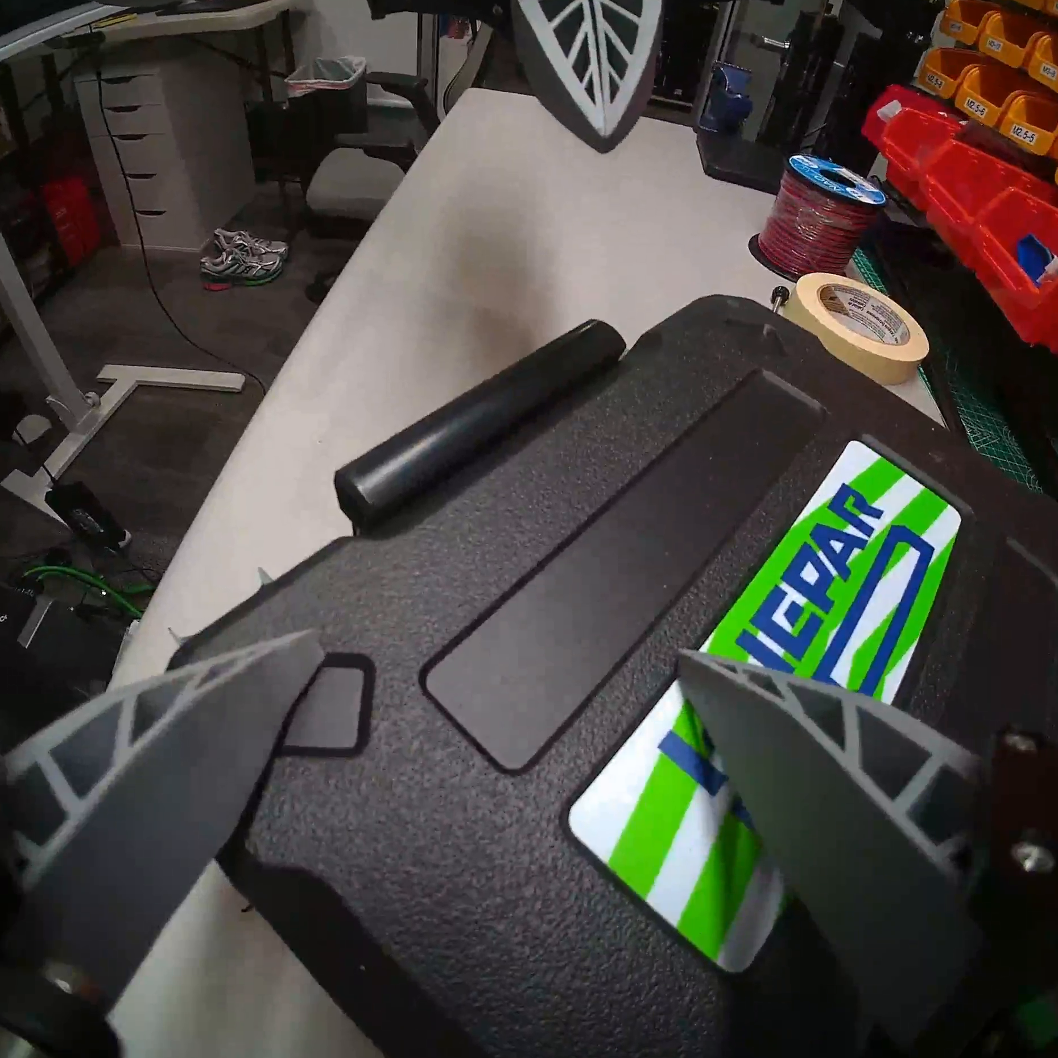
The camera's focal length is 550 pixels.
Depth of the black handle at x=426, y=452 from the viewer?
The camera is 14.5 centimetres from the black handle at x=426, y=452.
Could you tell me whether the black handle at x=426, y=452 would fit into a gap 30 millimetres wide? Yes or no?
yes
